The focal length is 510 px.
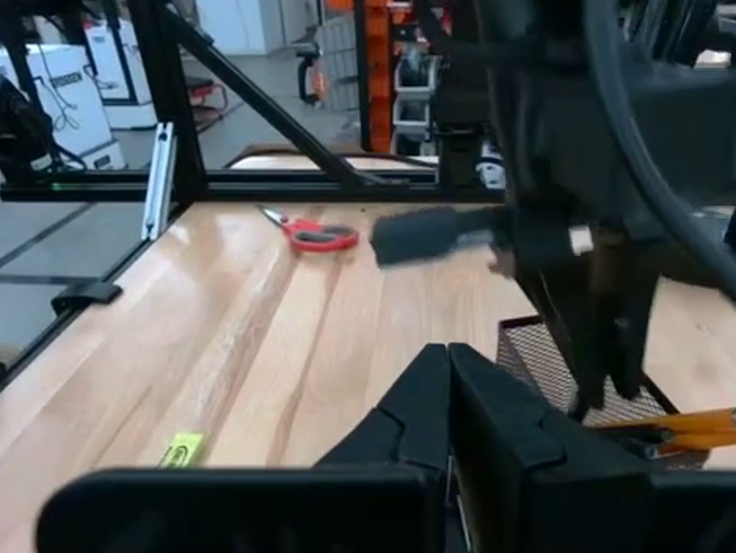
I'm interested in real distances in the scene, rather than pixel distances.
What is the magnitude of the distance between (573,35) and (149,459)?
0.337 m

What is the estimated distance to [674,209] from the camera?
12.8 cm

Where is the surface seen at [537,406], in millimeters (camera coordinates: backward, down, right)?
(-73, 19, 25)

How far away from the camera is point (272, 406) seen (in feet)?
1.220

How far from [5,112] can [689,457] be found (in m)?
0.787

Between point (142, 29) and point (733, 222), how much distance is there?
0.667 metres

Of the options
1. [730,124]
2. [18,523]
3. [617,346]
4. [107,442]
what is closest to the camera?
[730,124]

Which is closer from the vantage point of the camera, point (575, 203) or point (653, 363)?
point (575, 203)

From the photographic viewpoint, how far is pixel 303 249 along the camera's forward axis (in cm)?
56.7

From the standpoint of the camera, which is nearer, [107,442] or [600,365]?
[600,365]

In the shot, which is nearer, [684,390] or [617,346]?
[617,346]

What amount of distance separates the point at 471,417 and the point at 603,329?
5.92 inches

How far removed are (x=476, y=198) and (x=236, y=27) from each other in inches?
193.76

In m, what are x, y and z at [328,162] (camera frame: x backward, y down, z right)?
(-0.661, -0.147, -0.049)

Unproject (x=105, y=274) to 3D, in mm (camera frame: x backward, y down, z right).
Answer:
(-544, -3, -272)

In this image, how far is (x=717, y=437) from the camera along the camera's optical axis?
7.27 inches

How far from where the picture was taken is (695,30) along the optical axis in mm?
387

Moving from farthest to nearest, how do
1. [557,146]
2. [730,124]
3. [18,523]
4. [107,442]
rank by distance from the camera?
[107,442] → [18,523] → [557,146] → [730,124]

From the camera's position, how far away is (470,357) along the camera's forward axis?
96 mm

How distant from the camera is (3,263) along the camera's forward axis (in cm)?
232.0

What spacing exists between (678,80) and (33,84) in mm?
3177

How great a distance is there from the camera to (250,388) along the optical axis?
38.9cm

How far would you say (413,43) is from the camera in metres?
2.174
